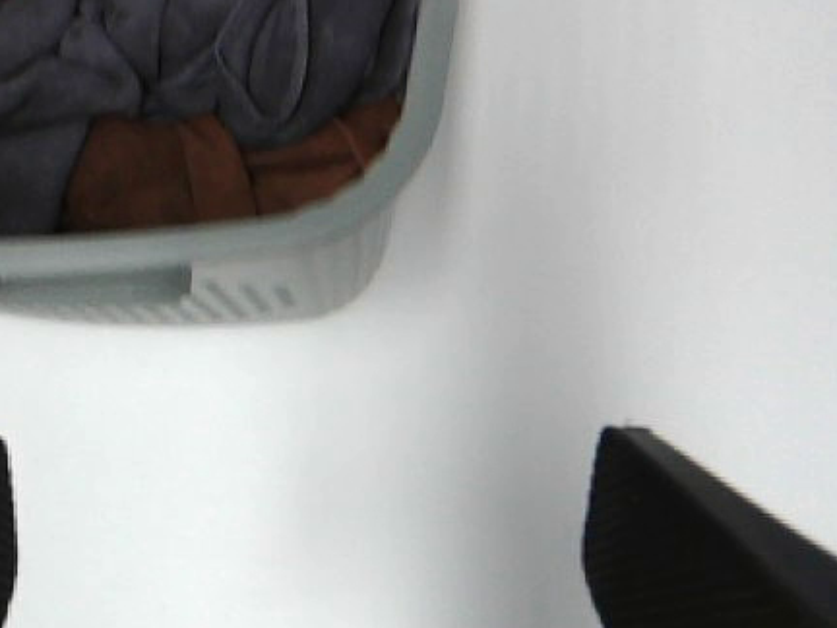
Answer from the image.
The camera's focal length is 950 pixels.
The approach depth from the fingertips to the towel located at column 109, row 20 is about 32.1 cm.
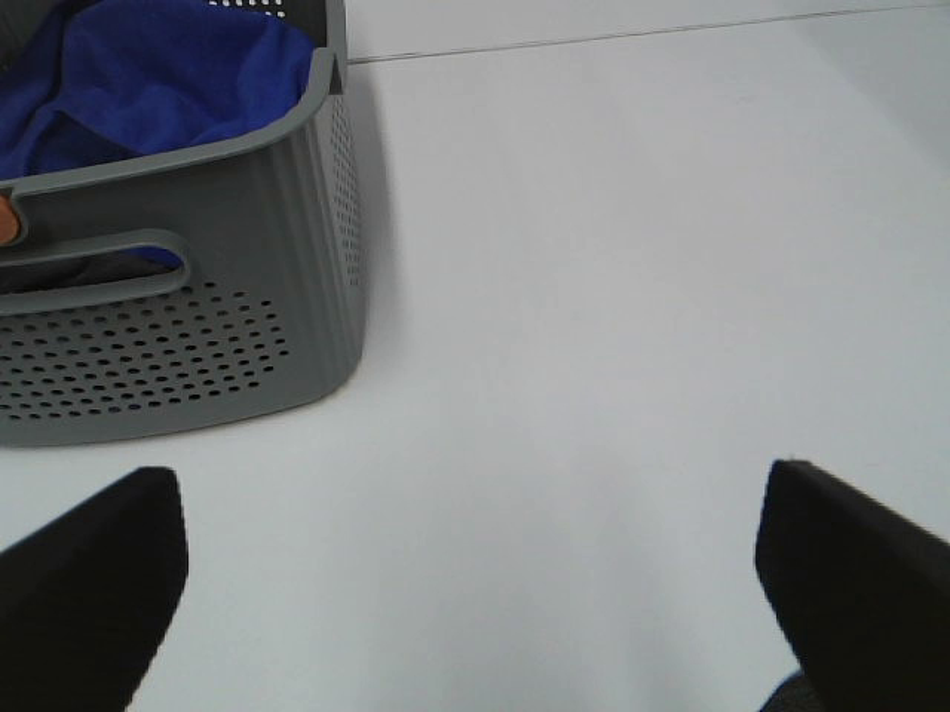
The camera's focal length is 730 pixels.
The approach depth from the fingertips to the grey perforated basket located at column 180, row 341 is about 23.5 cm.
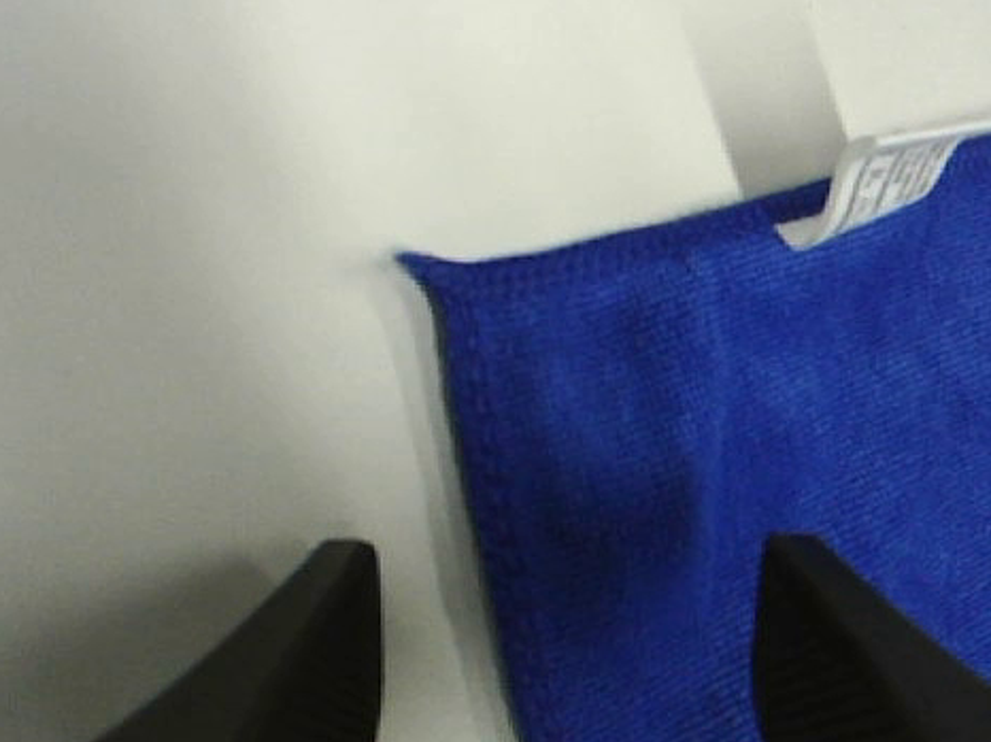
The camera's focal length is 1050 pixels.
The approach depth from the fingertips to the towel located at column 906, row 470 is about 4.6 cm.
